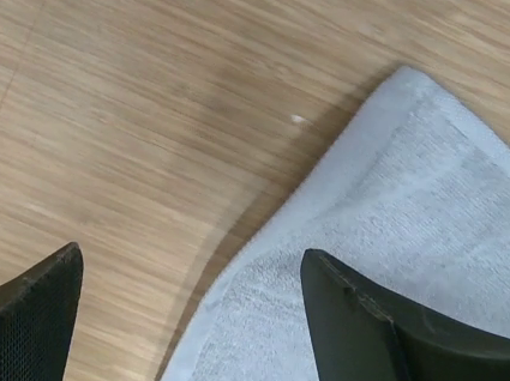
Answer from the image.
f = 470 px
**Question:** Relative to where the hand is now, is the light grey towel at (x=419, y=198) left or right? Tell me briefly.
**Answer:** Looks like right.

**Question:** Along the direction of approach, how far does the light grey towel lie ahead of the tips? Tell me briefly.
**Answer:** Around 4.0cm forward.

